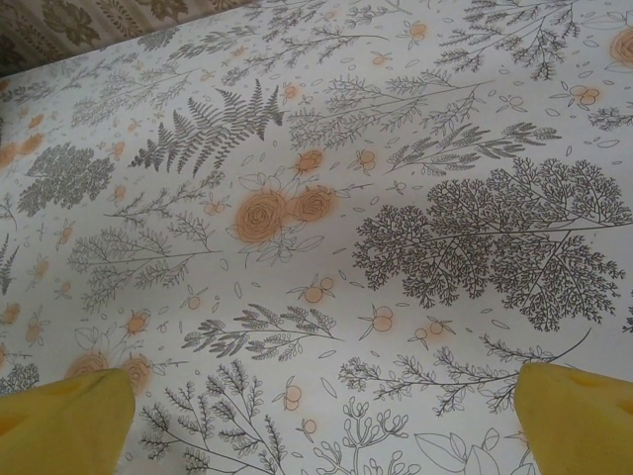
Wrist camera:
<question>How much distance lies between point column 185, row 235 and point column 498, row 440, point to point (millimeters)? Number only.</question>
<answer>247</answer>
<question>I wonder if point column 528, row 147 is further away from the camera than point column 579, row 276.</question>
<answer>Yes</answer>
<question>How far does the camera sit from point column 78, row 403 (millimeters)? Number only.</question>
<answer>74</answer>
